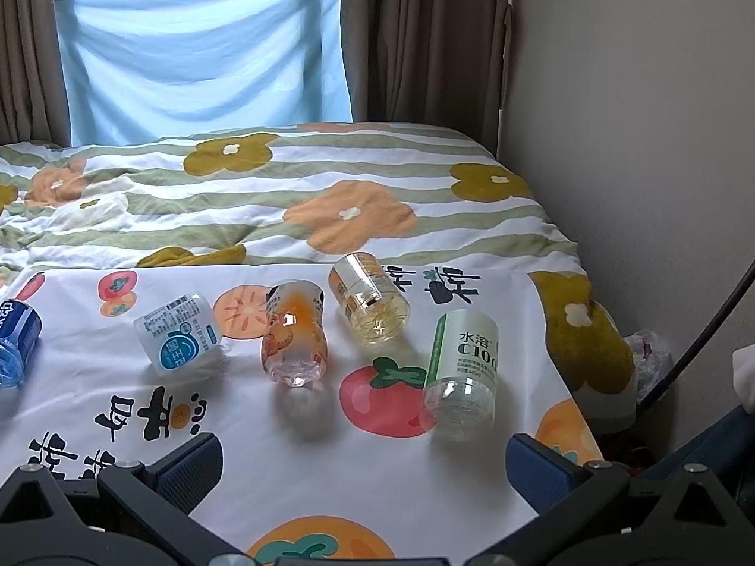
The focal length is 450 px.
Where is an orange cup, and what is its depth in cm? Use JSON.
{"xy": [294, 334], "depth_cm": 37.9}
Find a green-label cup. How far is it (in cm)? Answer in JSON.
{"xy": [465, 369], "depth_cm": 35.3}
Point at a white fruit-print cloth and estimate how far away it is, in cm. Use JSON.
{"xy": [294, 461], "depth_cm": 35.9}
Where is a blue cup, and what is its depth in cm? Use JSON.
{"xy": [7, 342], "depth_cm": 37.1}
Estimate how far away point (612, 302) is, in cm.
94.9
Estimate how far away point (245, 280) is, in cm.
52.1
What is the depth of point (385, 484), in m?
0.347
